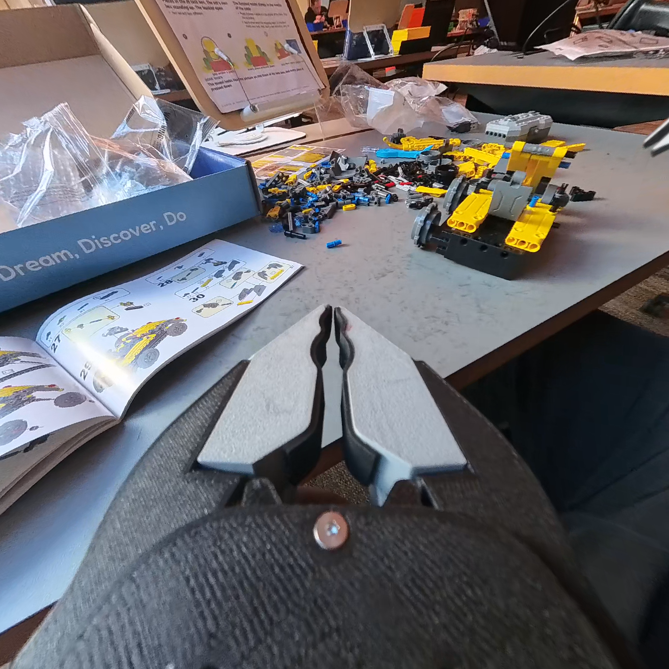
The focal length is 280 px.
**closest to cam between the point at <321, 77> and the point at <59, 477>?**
point at <59, 477>

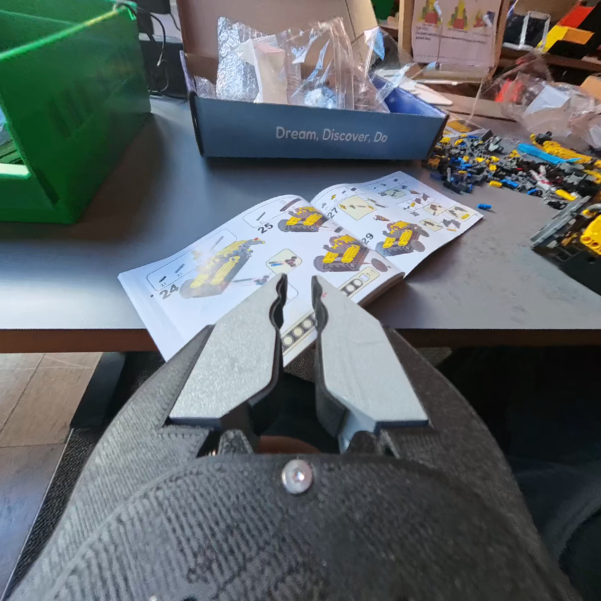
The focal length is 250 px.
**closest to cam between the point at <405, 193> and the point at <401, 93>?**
point at <405, 193>

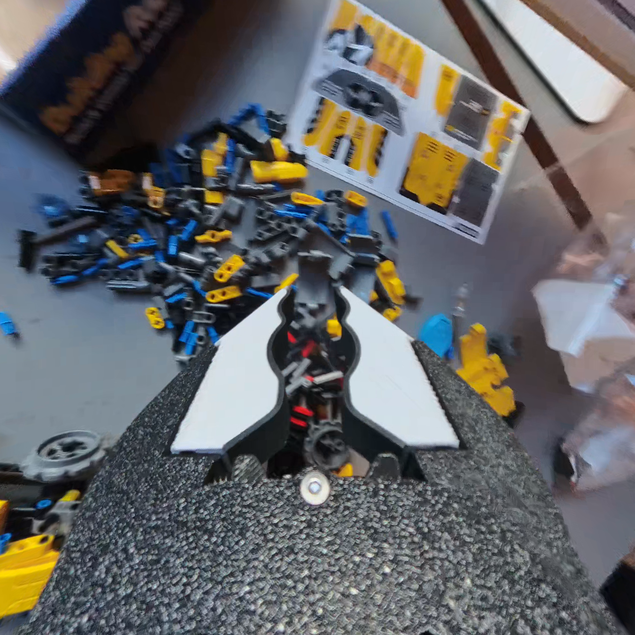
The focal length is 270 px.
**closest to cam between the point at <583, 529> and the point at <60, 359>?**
point at <60, 359>

